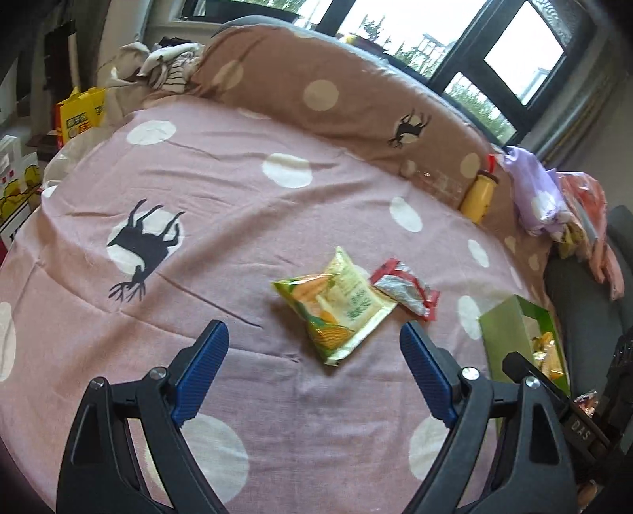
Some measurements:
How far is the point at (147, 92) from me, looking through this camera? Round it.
The camera is 11 in from the point at (147, 92).
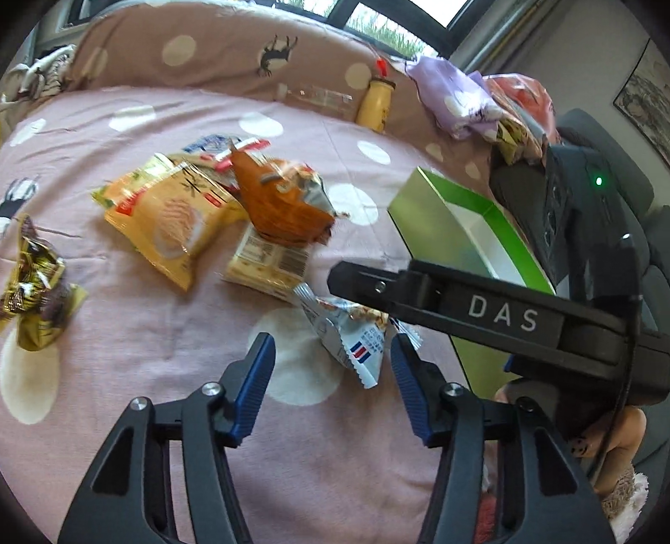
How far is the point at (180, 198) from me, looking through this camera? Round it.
The camera is 6 in from the point at (180, 198).
